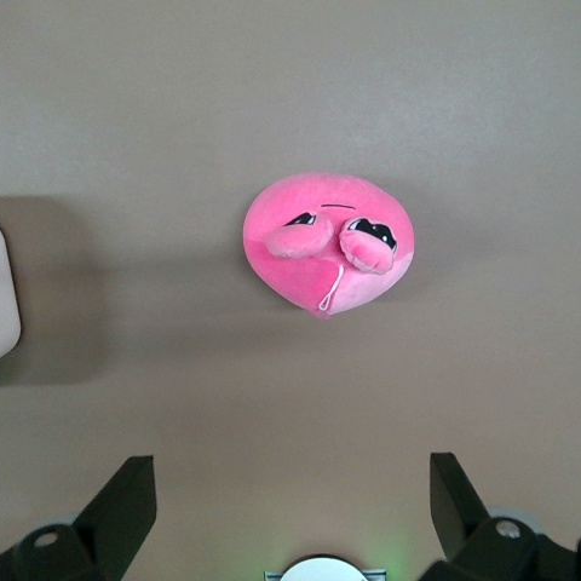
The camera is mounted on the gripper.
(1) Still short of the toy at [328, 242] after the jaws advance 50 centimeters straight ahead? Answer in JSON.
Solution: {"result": false}
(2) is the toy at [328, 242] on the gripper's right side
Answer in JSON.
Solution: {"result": true}
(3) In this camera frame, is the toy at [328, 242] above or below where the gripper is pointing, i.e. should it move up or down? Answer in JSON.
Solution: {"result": "up"}
